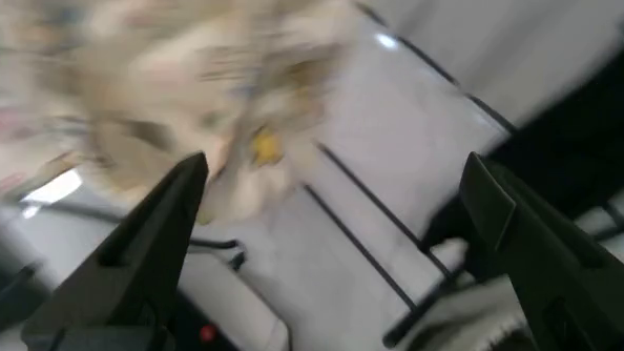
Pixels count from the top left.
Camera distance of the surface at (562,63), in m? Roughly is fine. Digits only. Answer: 1.15
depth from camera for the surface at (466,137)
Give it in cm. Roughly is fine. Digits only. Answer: 135
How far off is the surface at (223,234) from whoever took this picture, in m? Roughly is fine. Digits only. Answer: 1.04
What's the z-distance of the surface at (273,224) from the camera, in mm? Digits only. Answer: 1074
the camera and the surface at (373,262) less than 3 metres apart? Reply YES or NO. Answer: YES
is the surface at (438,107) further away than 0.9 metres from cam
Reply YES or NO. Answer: YES
